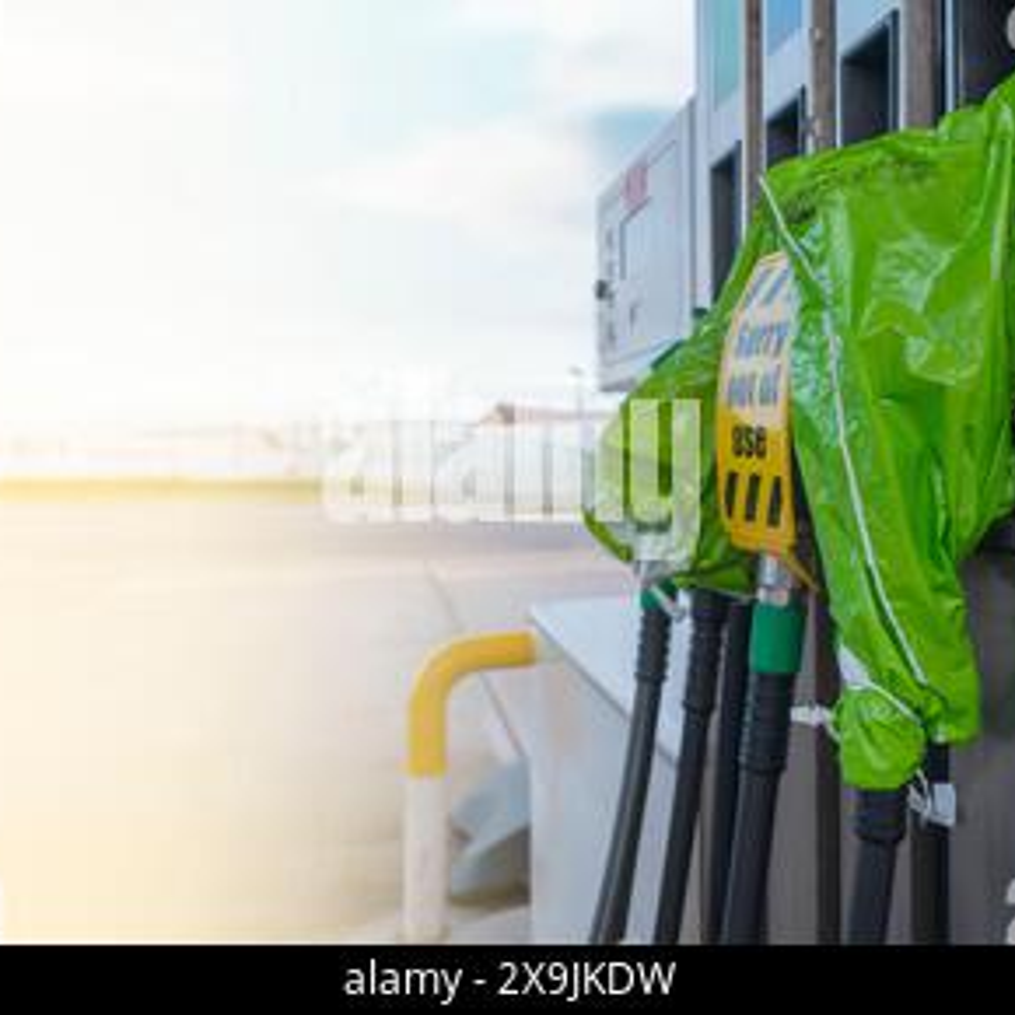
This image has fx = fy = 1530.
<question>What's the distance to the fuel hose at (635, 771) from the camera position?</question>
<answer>1.41 metres</answer>
